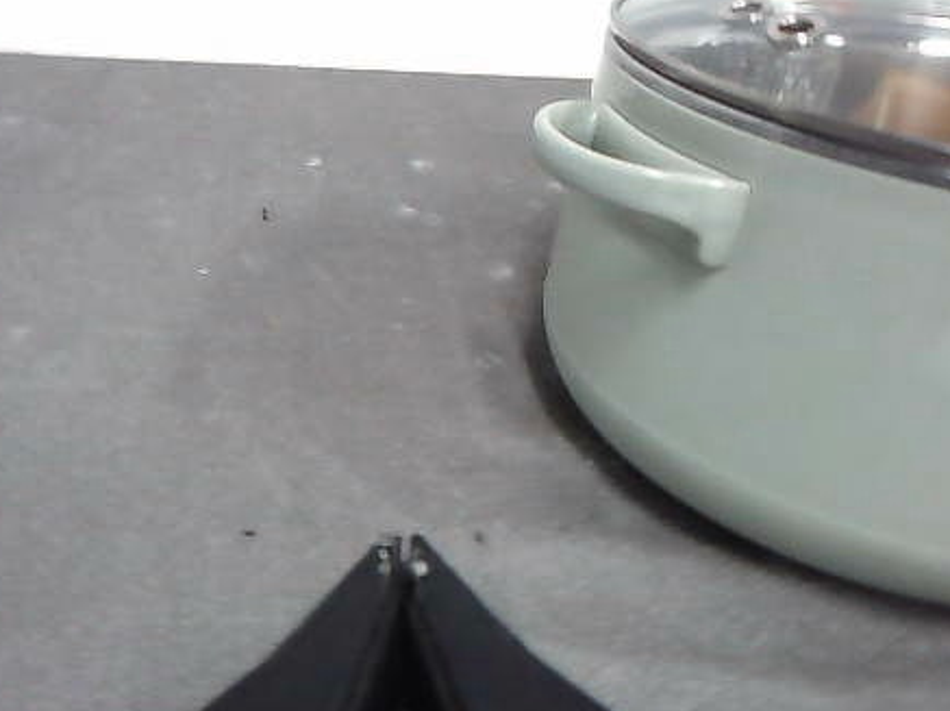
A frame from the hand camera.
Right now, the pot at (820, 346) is 0.171 m from the gripper tips.
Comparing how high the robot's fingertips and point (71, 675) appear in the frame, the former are higher.
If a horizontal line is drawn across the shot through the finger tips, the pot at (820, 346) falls above it.
